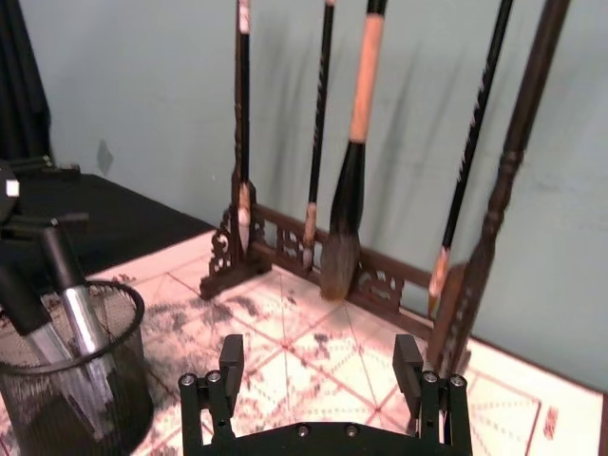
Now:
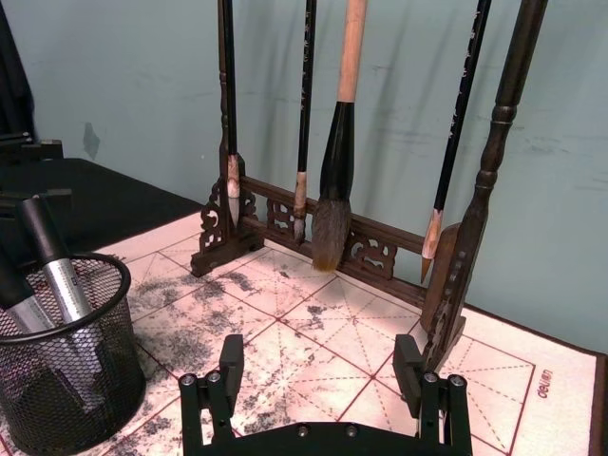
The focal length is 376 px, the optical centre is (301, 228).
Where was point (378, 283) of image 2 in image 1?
[385, 315]
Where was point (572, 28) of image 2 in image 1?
[577, 74]
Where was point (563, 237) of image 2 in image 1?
[570, 274]
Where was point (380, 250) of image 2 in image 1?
[387, 282]
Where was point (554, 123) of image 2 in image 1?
[560, 163]
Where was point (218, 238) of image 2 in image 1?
[228, 263]
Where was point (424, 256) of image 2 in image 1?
[431, 292]
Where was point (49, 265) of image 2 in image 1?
[67, 293]
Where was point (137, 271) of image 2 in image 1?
[146, 292]
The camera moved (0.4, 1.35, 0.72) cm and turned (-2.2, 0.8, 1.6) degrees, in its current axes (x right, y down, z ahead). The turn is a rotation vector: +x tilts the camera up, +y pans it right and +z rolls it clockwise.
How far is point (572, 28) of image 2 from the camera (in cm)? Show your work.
Same point in image 1: (577, 74)
Lens distortion: small
With the camera's turn undone = (577, 74) rotated by (2.2, -0.8, -1.6) degrees = (569, 51)
Parallax in y = 51 − 28 = 23 px
Pixels from centre = 51 − 228 = -177 px
Depth = (focal length × move down − pixels from centre × move ahead) / parallax = (376 × 1.35 − (-177) × 0.72) / 23 = (507.6 − (-127.44)) / 23 = 635.04 / 23 = 27.6 cm
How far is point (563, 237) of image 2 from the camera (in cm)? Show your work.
Same point in image 1: (570, 274)
Lens distortion: small
With the camera's turn undone = (570, 274) rotated by (2.2, -0.8, -1.6) degrees = (562, 252)
Parallax in y = 252 − 237 = 15 px
Pixels from centre = 252 − 228 = 24 px
Depth = (focal length × move down − pixels from centre × move ahead) / parallax = (376 × 1.35 − 24 × 0.72) / 15 = (507.6 − 17.28) / 15 = 490.32 / 15 = 32.7 cm
